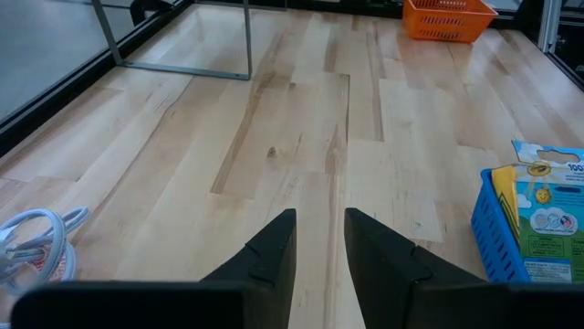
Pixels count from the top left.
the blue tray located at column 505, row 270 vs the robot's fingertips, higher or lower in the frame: lower
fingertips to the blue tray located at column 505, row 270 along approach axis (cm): 7
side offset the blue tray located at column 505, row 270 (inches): right: 5
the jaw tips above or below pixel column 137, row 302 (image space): above
